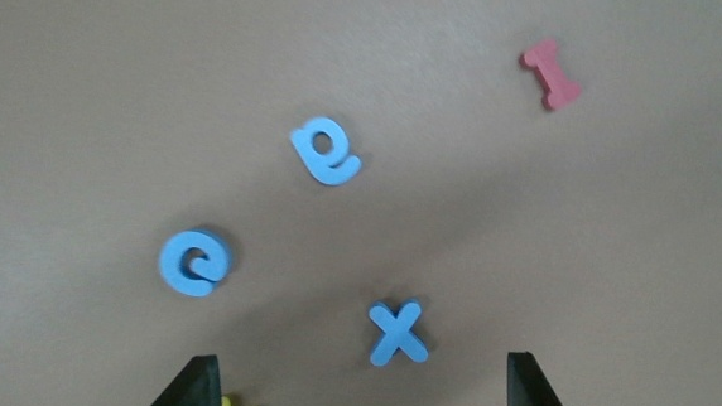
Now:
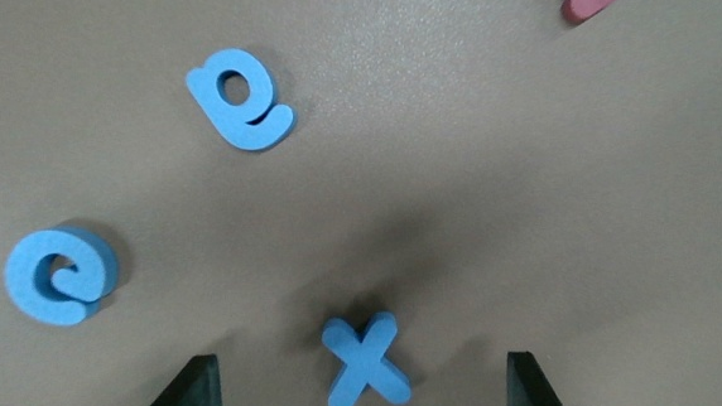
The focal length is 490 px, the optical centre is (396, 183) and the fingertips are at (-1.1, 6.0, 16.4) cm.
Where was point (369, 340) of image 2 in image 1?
[401, 317]
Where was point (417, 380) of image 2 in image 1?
[432, 346]
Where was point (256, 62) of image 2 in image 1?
[338, 127]
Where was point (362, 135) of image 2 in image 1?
[404, 177]
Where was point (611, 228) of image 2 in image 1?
[570, 248]
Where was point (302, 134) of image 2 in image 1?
[364, 174]
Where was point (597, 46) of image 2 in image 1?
[565, 125]
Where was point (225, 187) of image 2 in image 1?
[309, 208]
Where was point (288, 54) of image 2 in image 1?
[357, 122]
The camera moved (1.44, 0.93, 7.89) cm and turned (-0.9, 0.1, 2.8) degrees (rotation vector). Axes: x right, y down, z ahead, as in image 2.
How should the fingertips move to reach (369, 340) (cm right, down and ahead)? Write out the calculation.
Same point in image 1: (401, 317)
Lens distortion: small
Without the rotation = (401, 317) rotated by (0.9, -0.1, -2.8) degrees = (406, 308)
Parallax in x = 406 - 369 = 37 px
Pixels from centre = 406 - 396 = 10 px
Depth = (focal length × move right - pixels from centre × move ahead) / parallax = (490 × 1.44 - 10 × 7.89) / 37 = (705.6 - 78.9) / 37 = 626.7 / 37 = 16.9 cm
Right of the camera = (x - centre x) × depth / focal length = (369 - 396) × 16.9 / 490 = -0.9 cm
Down from the camera = (y - centre y) × depth / focal length = (340 - 183) × 16.9 / 490 = 5.4 cm
Offset = (right, down, depth) - fingertips = (-0.9, 5.4, 16.9) - (-1.1, 6.0, 16.4) = (0.2, -0.6, 0.5) cm
Between the fingers? maybe
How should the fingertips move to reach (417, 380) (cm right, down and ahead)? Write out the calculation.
Same point in image 1: (432, 346)
Lens distortion: small
Without the rotation = (432, 346) rotated by (0.9, -0.1, -2.8) degrees = (439, 336)
Parallax in y = 336 - 380 = -44 px
Pixels from centre = 336 - 183 = 153 px
Depth = (focal length × move down - pixels from centre × move ahead) / parallax = (490 × 0.93 - 153 × 7.89) / (-44) = (455.7 - 1207.17) / (-44) = -751.47 / (-44) = 17.1 cm
Right of the camera = (x - centre x) × depth / focal length = (417 - 396) × 17.1 / 490 = 0.7 cm
Down from the camera = (y - centre y) × depth / focal length = (380 - 183) × 17.1 / 490 = 6.9 cm
Offset = (right, down, depth) - fingertips = (0.7, 6.9, 17.1) - (-1.1, 6.0, 16.4) = (1.8, 0.9, 0.7) cm
Between the fingers? maybe
